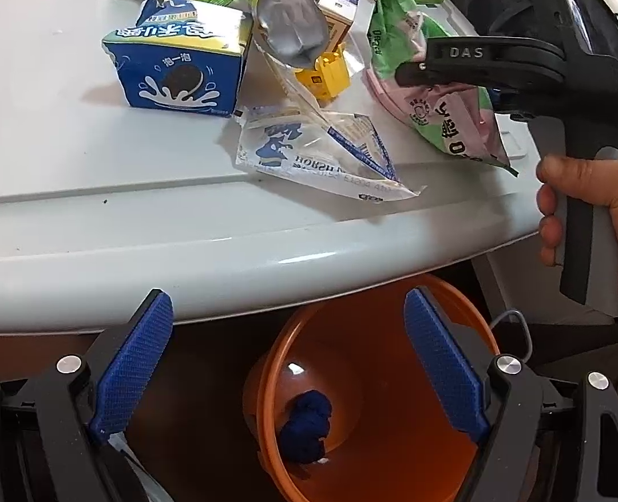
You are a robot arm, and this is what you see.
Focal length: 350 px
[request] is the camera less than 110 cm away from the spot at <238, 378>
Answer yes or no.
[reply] yes
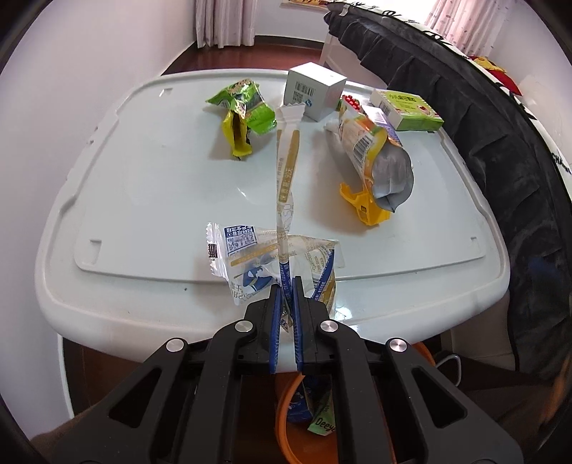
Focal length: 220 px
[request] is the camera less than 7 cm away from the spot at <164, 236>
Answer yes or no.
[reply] no
